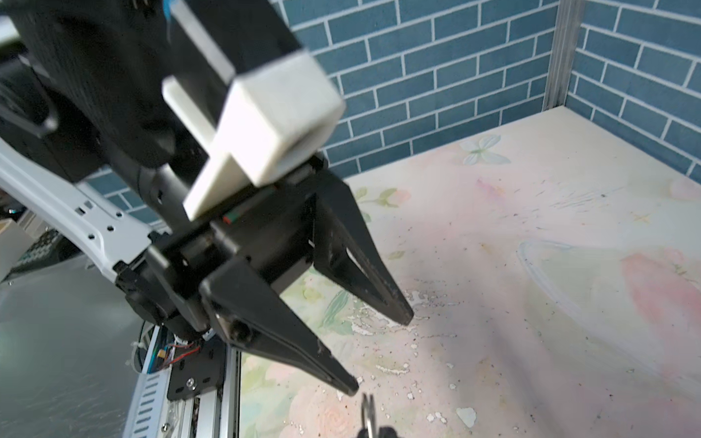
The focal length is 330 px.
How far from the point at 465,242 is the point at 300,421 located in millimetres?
324

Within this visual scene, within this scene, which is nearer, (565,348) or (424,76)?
(565,348)

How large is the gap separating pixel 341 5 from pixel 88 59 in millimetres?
542

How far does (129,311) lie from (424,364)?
48.6 cm

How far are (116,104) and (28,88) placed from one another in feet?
0.218

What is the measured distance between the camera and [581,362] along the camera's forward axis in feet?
1.092

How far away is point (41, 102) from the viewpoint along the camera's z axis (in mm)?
178

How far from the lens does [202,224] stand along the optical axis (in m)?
0.152

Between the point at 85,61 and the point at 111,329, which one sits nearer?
the point at 85,61

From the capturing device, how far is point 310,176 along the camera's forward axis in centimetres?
17.0

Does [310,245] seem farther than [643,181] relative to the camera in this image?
No

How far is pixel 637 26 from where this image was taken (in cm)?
55.3

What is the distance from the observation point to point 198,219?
152 millimetres

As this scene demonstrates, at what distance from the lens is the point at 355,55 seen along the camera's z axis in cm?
64.1

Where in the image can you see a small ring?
[368, 414]

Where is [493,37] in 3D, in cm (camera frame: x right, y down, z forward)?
(28.3, -32.8, 67.2)

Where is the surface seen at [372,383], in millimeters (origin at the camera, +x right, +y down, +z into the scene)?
(27, 182, 375)

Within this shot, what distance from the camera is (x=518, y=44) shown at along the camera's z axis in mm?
690
